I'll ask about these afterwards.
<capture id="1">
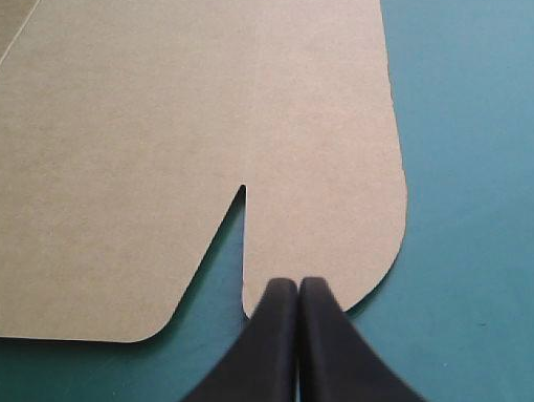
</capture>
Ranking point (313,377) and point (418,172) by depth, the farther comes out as point (418,172).
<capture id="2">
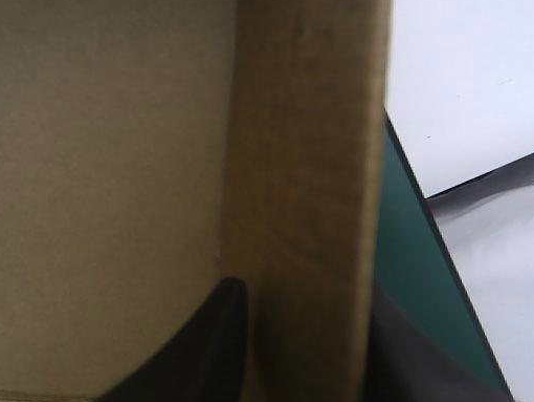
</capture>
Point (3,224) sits 0.184 m from the camera.
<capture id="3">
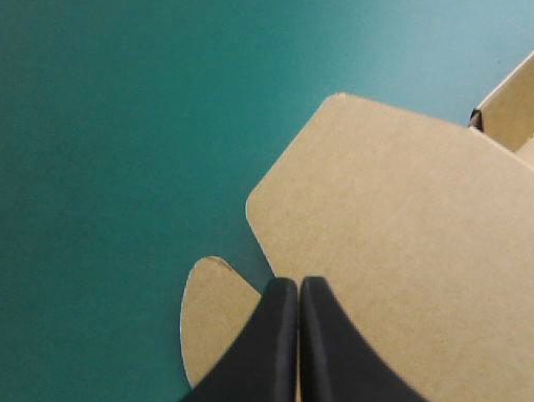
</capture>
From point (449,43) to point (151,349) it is 0.381 m.
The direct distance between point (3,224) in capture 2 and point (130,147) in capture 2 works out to 0.051 m.
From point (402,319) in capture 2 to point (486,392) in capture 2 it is 0.024 m.
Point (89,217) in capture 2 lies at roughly 0.184 m from the camera.
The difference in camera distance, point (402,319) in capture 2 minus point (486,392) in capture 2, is 0.023 m.
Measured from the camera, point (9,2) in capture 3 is 0.624 m away.
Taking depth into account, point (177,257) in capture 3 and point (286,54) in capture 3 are 0.228 m apart.
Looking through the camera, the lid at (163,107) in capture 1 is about 0.353 m away.
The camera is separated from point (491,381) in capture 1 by 0.248 m.
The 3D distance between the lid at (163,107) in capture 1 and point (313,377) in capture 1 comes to 0.296 m.
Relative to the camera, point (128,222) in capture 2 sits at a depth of 0.184 m.
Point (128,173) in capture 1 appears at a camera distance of 0.316 m.
